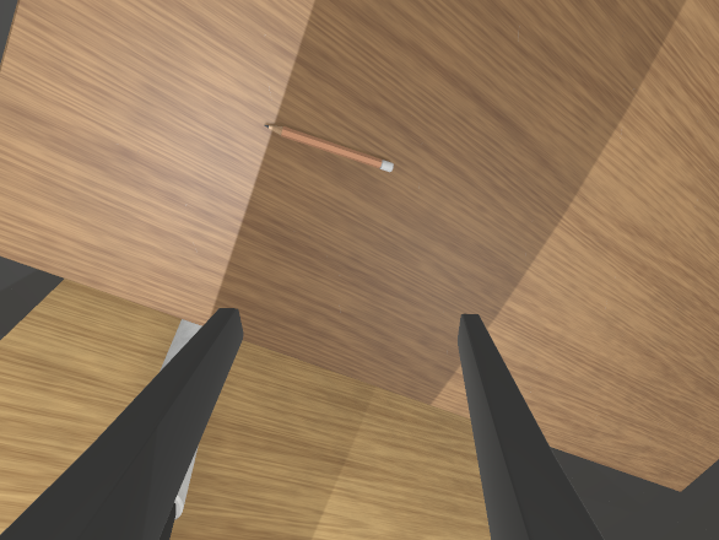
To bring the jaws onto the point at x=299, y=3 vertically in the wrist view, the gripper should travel 88 millimetres up.
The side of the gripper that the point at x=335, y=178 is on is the left.
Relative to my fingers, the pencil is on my left.
